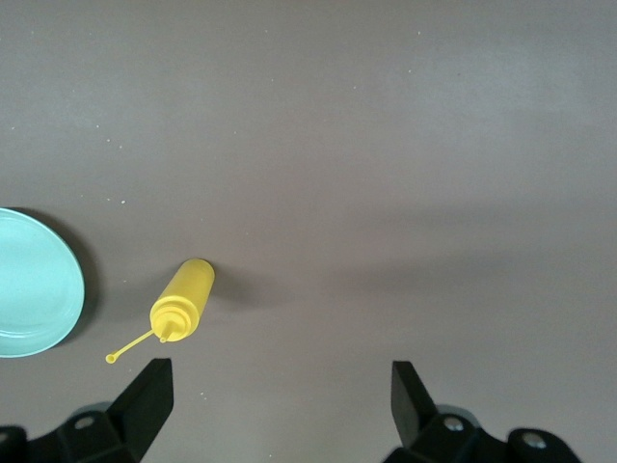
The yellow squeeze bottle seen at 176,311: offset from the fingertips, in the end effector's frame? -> 4.6 in left, 1.5 in down, 7.7 in forward
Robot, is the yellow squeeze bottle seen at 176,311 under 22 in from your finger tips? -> yep
